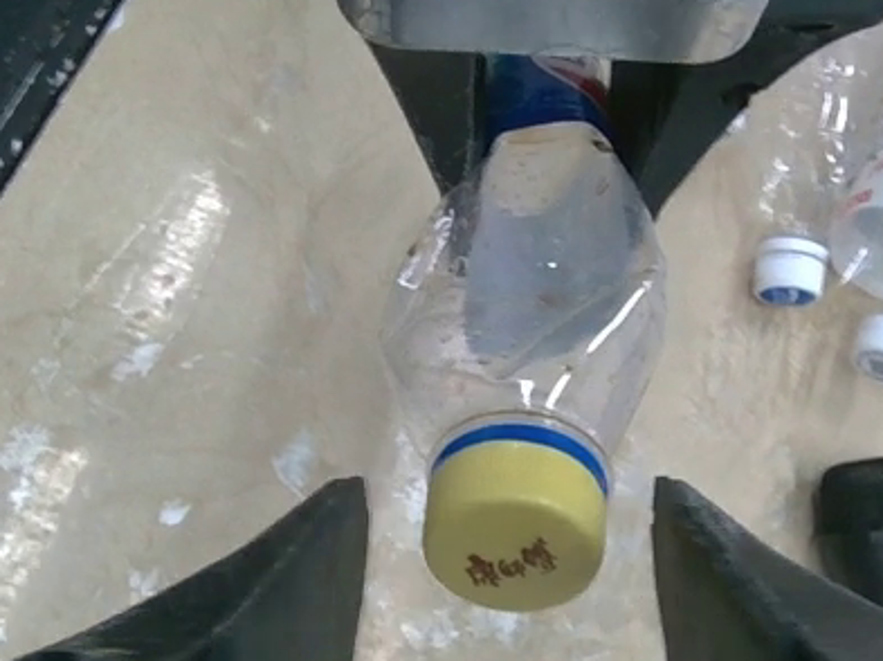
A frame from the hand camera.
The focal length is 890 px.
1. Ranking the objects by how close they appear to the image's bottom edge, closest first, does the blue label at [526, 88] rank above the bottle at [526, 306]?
No
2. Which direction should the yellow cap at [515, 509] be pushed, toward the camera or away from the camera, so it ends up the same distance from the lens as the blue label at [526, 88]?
Away from the camera
